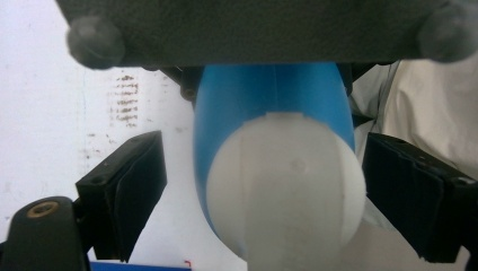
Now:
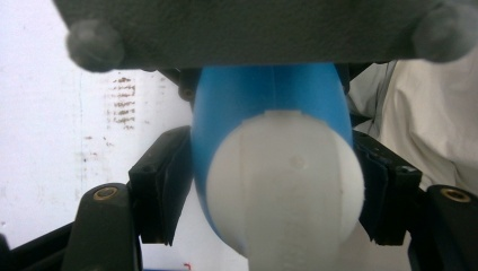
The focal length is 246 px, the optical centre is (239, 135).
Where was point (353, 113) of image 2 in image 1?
[355, 113]
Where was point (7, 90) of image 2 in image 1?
[12, 87]
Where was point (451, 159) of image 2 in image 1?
[453, 160]
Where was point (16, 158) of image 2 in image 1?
[20, 154]
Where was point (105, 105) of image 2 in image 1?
[108, 103]
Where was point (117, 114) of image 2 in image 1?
[120, 112]
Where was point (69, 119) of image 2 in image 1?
[72, 116]
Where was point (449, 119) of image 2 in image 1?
[451, 120]
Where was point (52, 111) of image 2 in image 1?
[56, 108]
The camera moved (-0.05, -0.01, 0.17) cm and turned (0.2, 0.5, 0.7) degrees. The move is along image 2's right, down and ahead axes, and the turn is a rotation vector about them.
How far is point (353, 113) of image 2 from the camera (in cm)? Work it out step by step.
Same point in image 1: (355, 113)
Lens distortion: small
Corrected for the turn = (355, 113) rotated by (-0.2, -0.5, -0.7) degrees = (352, 113)
Disparity in x = 352 − 353 = -1 px, too small to triangulate
Depth ≈ 53.3 cm
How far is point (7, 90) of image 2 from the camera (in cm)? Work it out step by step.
Same point in image 1: (12, 87)
Lens distortion: small
Corrected for the turn = (12, 87) rotated by (-0.2, -0.5, -0.7) degrees = (8, 90)
Disparity in x = 8 − 7 = 1 px, too small to triangulate
Depth ≈ 34.5 cm
